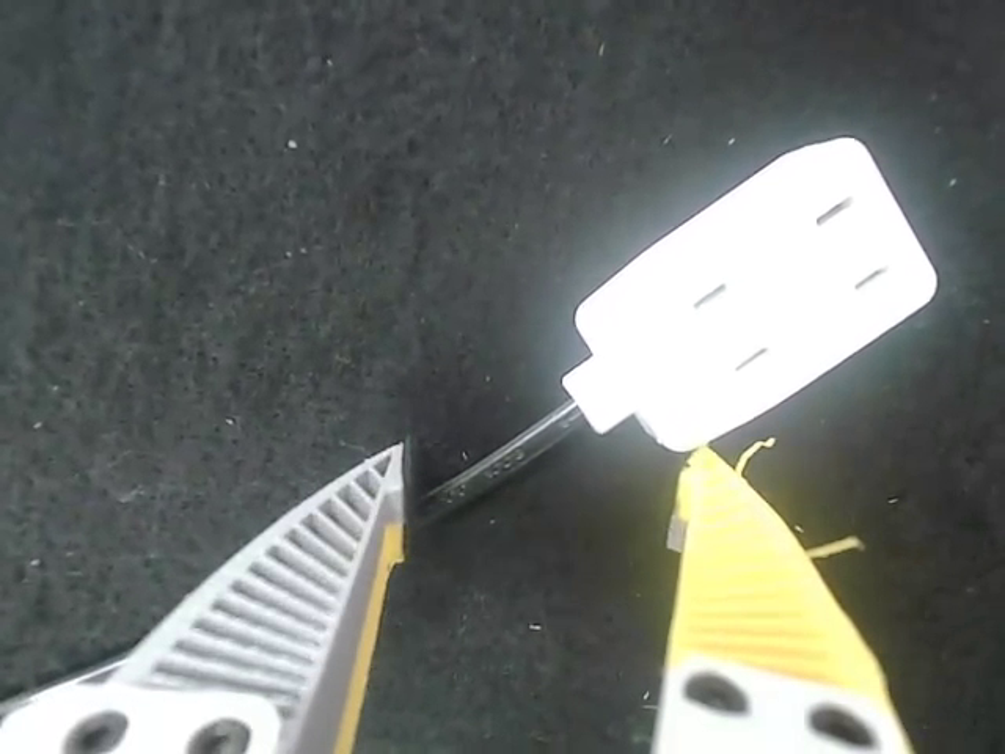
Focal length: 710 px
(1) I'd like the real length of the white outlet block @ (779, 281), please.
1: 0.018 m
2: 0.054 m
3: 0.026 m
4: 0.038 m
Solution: 2
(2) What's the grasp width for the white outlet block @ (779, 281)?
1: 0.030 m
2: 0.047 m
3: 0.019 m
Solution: 1
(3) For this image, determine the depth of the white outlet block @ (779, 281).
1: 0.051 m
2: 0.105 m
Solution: 2
